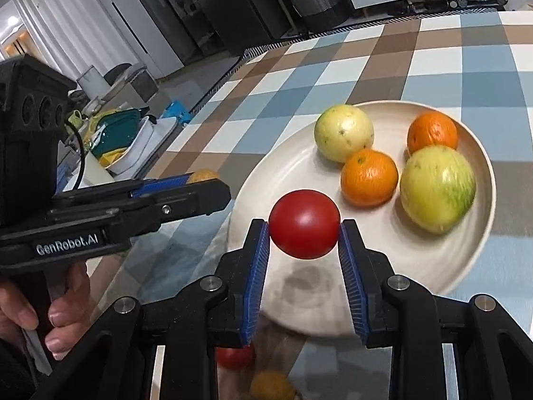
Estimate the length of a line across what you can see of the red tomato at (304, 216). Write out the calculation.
True size ≈ 3.3 cm
Edge pixels: (304, 189), (304, 259)
Size in pixels = 259 - 189 = 70 px
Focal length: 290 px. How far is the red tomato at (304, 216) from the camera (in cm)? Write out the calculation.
Depth = focal length * true size / size in pixels = 290 * 3.3 / 70 = 13.7 cm
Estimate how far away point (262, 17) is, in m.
2.32
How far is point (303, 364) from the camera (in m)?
0.17
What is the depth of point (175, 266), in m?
0.29
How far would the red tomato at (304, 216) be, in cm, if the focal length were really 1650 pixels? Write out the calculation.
Depth = focal length * true size / size in pixels = 1650 * 3.3 / 70 = 77.8 cm
